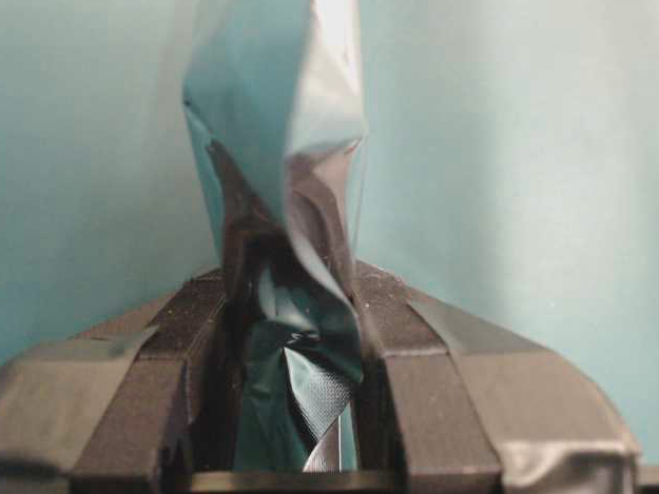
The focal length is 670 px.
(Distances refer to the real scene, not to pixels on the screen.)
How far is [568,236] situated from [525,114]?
0.095 feet

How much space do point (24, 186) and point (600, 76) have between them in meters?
0.129

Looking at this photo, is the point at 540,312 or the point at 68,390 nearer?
the point at 68,390

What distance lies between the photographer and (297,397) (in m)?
0.128

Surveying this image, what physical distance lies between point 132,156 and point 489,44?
3.29 inches

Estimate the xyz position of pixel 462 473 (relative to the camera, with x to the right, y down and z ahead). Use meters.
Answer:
(0.013, 0.023, 0.068)

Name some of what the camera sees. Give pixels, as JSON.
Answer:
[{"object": "bag", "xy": [279, 132]}]

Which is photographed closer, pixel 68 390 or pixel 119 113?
pixel 68 390

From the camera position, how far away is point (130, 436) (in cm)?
7.3

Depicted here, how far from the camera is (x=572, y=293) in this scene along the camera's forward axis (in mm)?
146

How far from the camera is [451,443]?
71 millimetres

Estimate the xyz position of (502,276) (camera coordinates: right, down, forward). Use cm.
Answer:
(3.7, 0.6, 14.6)

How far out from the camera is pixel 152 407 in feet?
0.256

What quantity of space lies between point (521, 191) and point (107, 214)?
90 millimetres

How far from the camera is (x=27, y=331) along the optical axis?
135 millimetres

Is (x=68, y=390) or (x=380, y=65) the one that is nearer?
(x=68, y=390)

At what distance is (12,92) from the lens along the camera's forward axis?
141 mm

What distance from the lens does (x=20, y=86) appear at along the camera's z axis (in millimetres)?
142
